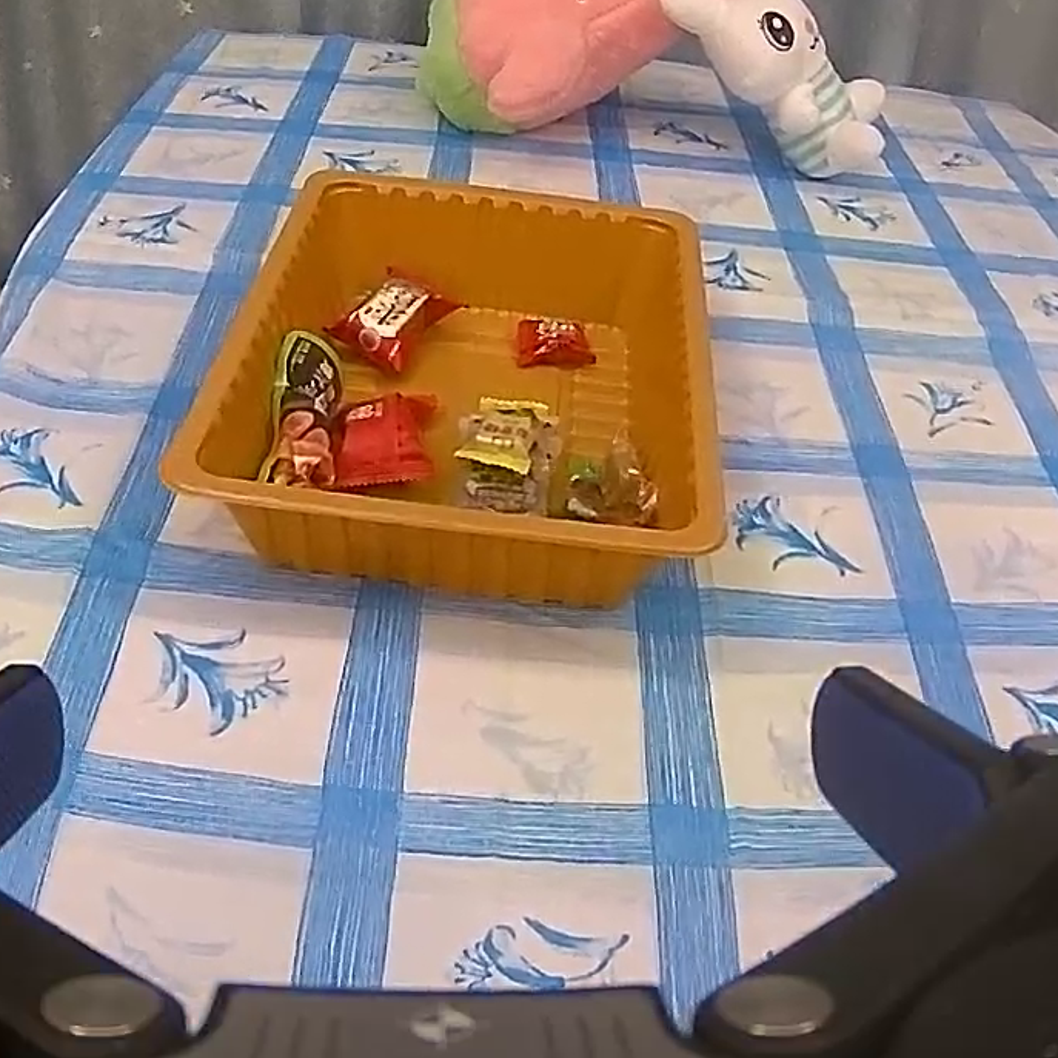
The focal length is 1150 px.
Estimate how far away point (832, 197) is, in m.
0.79
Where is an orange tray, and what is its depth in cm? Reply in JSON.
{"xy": [508, 253], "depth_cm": 63.5}
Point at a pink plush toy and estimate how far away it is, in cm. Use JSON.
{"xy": [533, 30], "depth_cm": 76.9}
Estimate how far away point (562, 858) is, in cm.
37.5
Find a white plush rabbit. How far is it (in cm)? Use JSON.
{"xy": [756, 30], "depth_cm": 74.8}
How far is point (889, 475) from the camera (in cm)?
55.3
